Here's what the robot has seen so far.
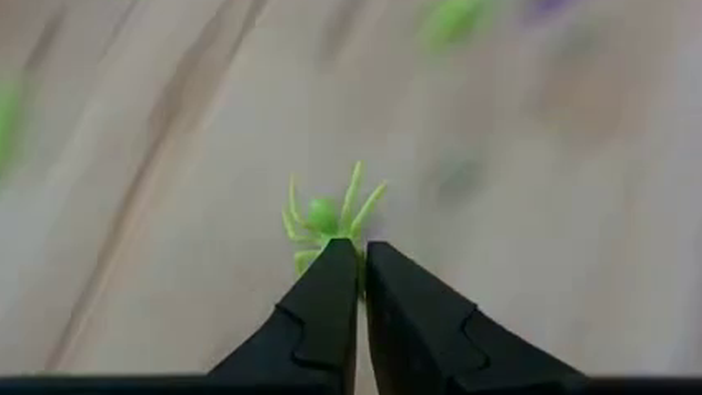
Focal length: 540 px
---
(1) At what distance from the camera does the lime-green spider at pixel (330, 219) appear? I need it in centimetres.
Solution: 22.5 centimetres
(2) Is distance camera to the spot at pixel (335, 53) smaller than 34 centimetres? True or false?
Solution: true
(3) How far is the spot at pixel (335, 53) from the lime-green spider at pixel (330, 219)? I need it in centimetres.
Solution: 7.6 centimetres
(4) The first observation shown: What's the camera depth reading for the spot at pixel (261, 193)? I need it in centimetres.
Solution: 22.5 centimetres
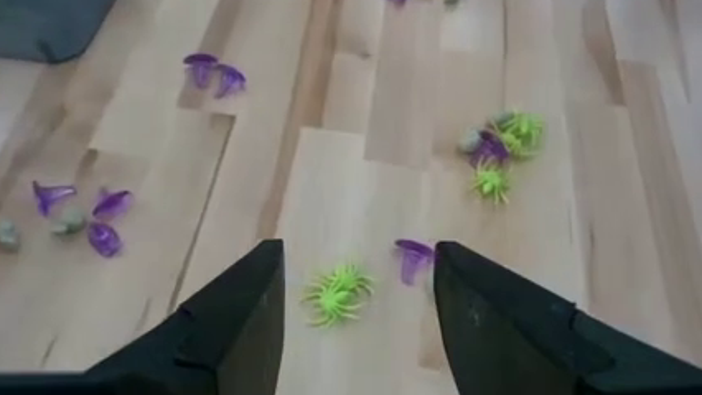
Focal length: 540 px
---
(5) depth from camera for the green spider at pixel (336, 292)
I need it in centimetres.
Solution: 28.8 centimetres
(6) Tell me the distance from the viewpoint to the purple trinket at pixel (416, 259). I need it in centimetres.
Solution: 30.9 centimetres
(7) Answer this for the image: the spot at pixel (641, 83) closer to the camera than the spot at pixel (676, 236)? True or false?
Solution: false
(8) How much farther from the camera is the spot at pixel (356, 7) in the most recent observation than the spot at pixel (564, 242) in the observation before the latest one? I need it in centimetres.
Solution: 18.4 centimetres
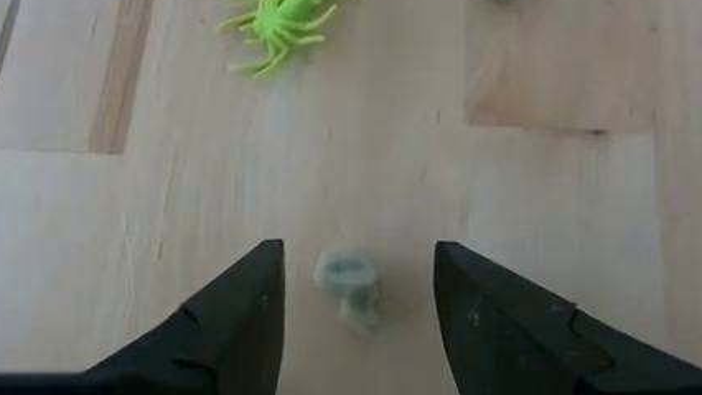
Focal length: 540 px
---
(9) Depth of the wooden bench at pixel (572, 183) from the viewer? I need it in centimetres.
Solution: 12.7 centimetres
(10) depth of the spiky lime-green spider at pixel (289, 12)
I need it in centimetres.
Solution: 13.5 centimetres
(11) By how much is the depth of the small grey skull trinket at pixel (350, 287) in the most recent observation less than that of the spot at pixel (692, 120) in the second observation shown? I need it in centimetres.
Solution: 25.7 centimetres
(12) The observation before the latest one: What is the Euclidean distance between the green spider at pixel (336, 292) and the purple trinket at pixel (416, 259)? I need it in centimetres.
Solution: 5.1 centimetres
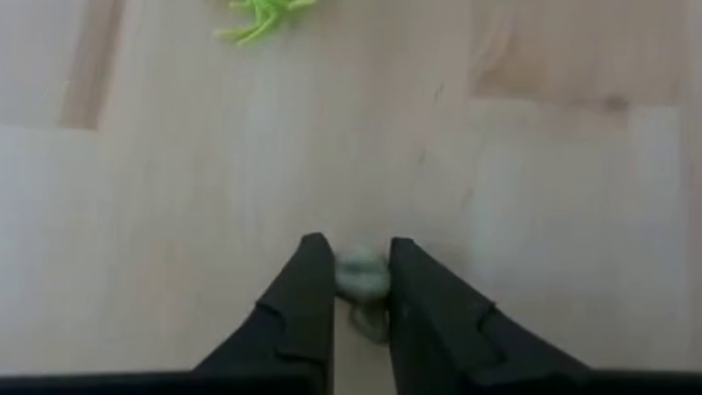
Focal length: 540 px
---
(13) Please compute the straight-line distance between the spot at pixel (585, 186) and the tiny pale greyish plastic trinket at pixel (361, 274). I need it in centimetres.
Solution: 5.0 centimetres
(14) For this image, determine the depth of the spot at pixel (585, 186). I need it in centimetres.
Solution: 11.4 centimetres
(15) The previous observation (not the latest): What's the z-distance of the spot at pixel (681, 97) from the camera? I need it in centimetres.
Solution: 12.9 centimetres
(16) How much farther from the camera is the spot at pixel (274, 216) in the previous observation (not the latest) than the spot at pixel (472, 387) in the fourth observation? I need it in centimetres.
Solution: 6.6 centimetres
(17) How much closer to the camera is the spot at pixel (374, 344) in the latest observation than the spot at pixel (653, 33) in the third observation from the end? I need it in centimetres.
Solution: 31.5 centimetres
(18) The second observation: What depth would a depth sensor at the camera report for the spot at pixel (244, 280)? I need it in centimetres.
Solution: 8.4 centimetres
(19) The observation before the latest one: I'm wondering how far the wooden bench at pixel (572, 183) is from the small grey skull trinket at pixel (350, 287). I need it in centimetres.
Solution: 5.7 centimetres
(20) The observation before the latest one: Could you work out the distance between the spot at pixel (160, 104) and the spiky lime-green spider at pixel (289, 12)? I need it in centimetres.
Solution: 4.2 centimetres
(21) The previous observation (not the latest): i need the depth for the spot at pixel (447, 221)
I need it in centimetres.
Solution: 12.7 centimetres
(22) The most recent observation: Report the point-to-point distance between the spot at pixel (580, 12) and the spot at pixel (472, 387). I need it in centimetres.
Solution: 9.4 centimetres
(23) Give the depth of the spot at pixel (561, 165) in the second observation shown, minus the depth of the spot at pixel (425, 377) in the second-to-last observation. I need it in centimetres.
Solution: 23.2 centimetres
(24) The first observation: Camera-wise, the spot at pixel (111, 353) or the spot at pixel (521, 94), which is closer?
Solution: the spot at pixel (111, 353)
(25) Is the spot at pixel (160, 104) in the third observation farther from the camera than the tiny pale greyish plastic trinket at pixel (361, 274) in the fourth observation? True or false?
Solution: true
